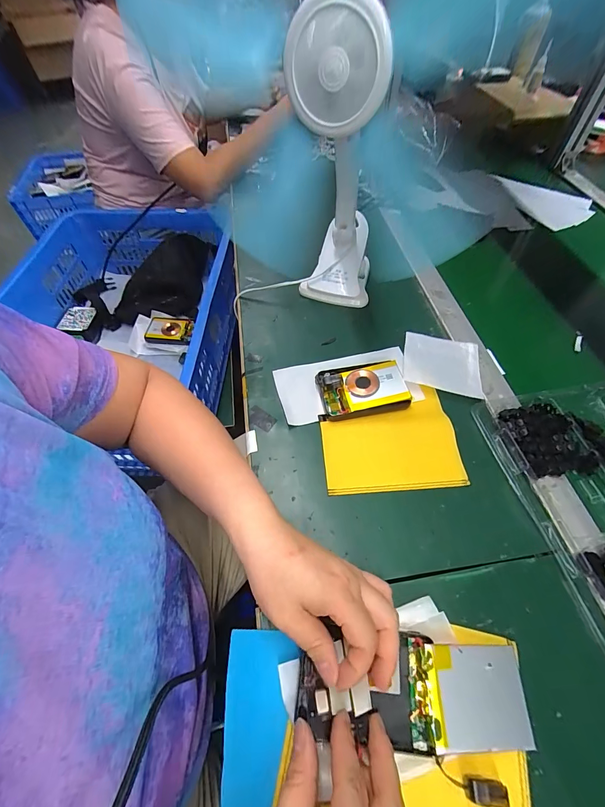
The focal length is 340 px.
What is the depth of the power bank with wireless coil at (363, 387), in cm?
42.1
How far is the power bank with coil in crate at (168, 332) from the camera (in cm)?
74.5
